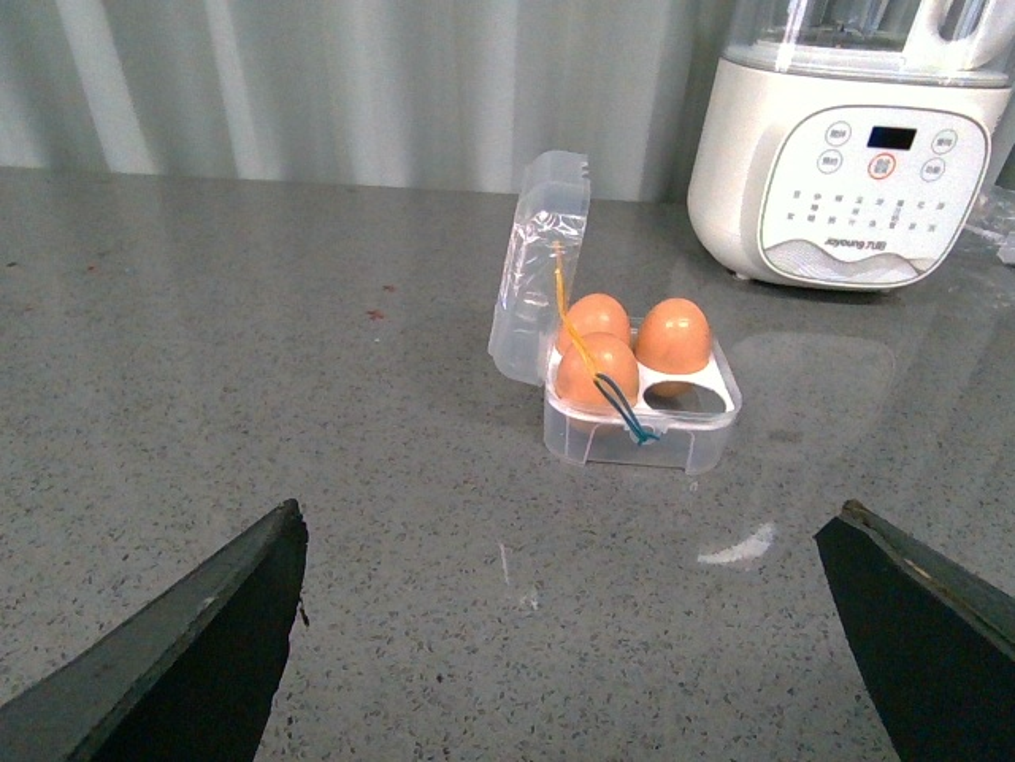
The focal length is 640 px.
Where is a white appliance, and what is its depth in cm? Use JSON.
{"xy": [854, 110], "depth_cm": 43.2}
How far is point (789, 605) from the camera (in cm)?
25.7
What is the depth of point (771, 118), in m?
0.460
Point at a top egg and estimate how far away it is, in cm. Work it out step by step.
Position in the image: (674, 337)
Edges: (638, 336), (711, 336)
Span in pixels = 711 - 638 = 73 px
Actual span ~ 3.9 cm
Depth = focal length * actual span / span in pixels = 640 * 3.9 / 73 = 34.2 cm
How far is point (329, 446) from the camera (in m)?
0.328
